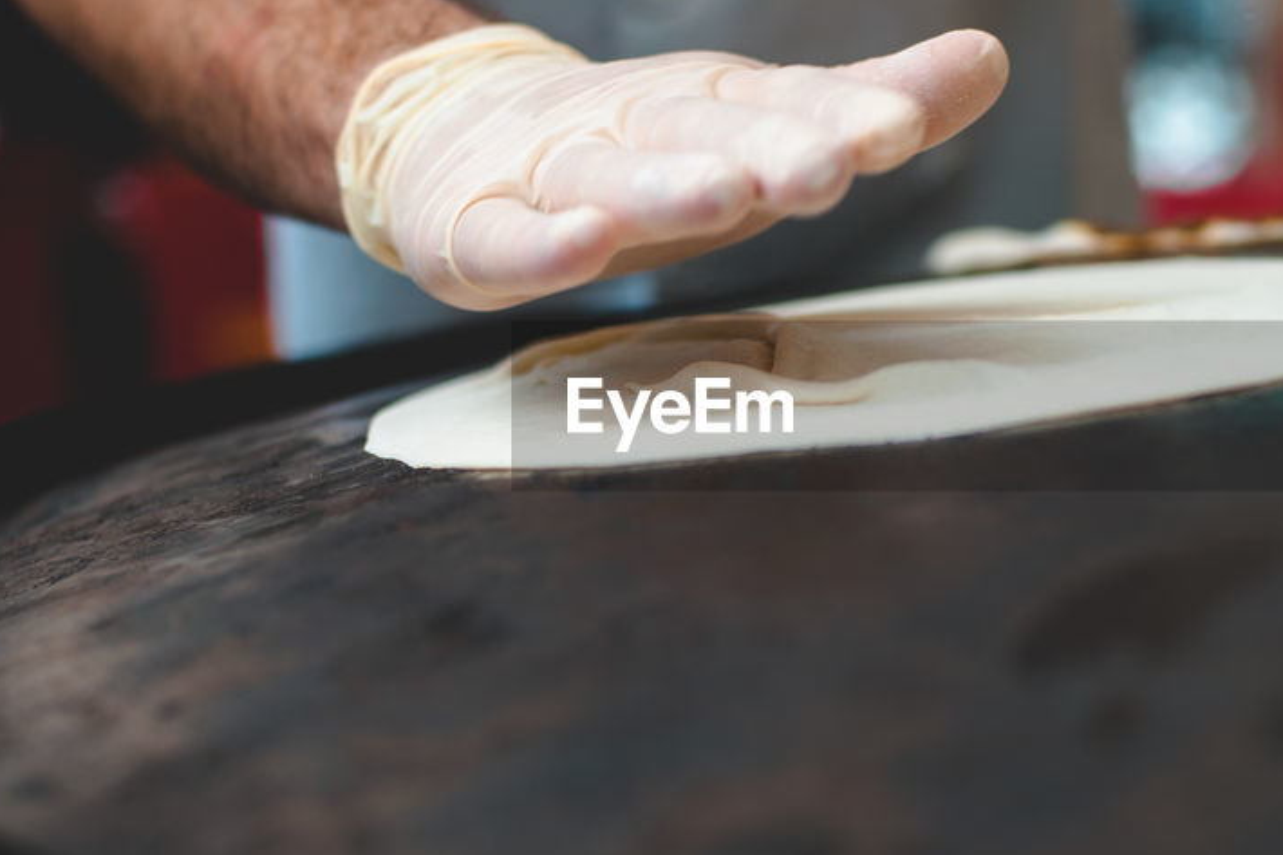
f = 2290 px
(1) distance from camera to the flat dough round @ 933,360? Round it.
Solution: 63 cm
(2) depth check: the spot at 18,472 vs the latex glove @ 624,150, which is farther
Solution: The spot at 18,472
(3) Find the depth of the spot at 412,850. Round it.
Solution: 43 cm
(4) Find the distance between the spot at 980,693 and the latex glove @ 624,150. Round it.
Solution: 25 cm
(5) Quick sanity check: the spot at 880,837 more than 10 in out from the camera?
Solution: Yes
